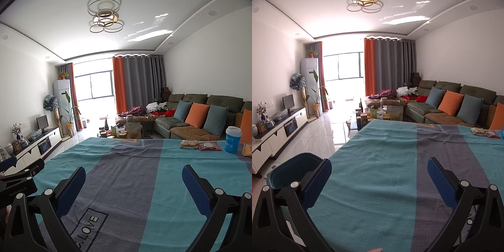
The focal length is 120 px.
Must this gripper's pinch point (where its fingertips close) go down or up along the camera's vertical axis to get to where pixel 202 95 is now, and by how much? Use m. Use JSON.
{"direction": "up", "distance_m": 0.564}

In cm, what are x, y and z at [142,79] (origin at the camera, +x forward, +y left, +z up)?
(340.3, -49.0, 139.6)

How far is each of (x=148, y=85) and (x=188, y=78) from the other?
1.438m

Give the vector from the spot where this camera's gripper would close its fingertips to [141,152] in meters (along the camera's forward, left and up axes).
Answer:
(0.221, -0.036, -0.032)

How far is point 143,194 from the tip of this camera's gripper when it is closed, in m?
0.095

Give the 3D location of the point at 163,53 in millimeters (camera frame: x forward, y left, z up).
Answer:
(3111, -1118, 2293)

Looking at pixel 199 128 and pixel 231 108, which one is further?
pixel 199 128

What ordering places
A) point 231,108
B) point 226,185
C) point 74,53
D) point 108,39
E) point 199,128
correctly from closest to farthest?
point 226,185 → point 231,108 → point 199,128 → point 108,39 → point 74,53

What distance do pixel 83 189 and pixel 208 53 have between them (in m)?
2.319

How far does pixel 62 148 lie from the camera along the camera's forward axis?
2.299 metres

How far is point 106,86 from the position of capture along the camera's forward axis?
3.742m

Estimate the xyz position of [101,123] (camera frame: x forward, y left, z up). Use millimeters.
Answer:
(4152, 859, 97)

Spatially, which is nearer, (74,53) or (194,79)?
(194,79)

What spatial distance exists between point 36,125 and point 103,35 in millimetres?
2450

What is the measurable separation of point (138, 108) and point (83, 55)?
7.364 feet

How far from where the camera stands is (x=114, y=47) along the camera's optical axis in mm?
2736

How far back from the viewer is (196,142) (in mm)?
329

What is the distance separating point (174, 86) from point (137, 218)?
3.210 metres

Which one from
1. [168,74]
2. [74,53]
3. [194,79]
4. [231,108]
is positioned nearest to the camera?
[231,108]

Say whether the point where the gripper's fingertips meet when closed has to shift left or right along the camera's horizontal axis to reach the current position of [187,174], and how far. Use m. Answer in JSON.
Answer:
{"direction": "right", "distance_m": 0.042}

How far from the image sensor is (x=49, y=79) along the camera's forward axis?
271.7cm

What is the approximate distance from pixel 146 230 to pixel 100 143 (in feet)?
1.197

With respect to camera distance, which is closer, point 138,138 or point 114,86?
point 138,138

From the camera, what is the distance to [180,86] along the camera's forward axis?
8.475 ft

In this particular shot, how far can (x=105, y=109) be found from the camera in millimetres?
4023

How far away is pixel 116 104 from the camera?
3557 mm

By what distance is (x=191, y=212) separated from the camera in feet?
0.404
